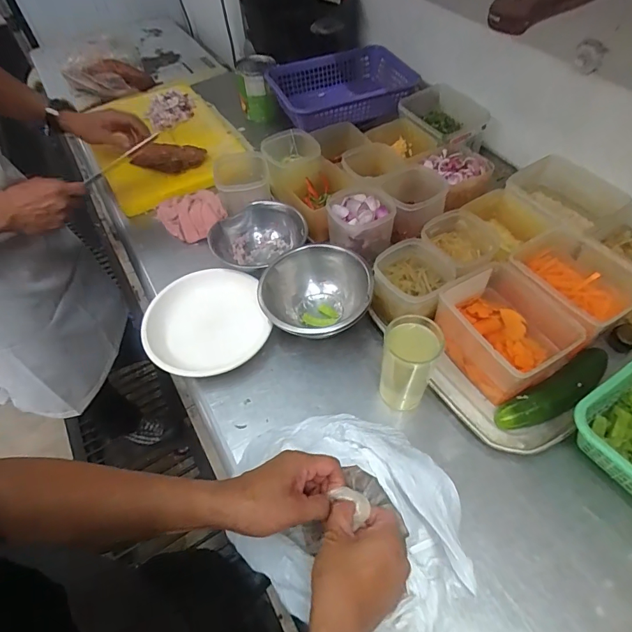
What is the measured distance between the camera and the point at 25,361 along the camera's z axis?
944mm

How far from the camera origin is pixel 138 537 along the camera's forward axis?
0.392 meters

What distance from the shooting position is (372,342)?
66.0 centimetres

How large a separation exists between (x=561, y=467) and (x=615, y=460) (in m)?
0.065

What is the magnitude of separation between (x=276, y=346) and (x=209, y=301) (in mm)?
137

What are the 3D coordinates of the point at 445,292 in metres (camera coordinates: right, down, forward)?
(0.186, -0.033, 0.598)

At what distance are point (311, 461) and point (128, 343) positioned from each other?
1.319 meters

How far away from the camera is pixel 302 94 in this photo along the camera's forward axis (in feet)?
3.554

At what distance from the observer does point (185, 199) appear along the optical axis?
2.796ft

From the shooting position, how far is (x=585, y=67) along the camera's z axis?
0.673m

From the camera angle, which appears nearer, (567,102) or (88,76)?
(567,102)

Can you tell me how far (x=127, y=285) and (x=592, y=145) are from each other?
198.5 centimetres

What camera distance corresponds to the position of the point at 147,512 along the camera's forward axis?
15.13 inches

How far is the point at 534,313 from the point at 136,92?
50.95 inches

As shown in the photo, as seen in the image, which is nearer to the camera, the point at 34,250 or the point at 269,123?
the point at 34,250

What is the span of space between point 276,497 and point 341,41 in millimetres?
1125

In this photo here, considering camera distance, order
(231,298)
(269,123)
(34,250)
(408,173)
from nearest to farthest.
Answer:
(231,298) < (408,173) < (34,250) < (269,123)

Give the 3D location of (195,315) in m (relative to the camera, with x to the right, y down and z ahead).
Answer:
(-0.196, -0.002, 0.679)

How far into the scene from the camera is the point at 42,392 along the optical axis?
104.1 centimetres

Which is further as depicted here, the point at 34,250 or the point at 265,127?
the point at 265,127

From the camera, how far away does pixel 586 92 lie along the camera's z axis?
694 millimetres

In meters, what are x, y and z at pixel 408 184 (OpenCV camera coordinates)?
(0.173, -0.246, 0.782)

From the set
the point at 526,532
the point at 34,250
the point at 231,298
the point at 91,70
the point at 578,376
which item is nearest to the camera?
the point at 526,532
